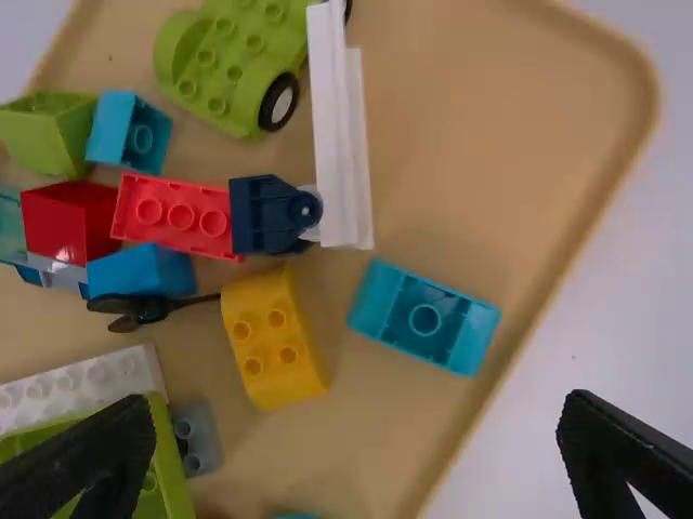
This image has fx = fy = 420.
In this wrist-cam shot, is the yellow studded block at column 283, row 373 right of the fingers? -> no
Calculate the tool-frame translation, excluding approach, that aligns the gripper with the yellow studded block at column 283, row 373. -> left 3.2 cm, then down 4.9 cm
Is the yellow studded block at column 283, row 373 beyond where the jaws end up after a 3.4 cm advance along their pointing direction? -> yes
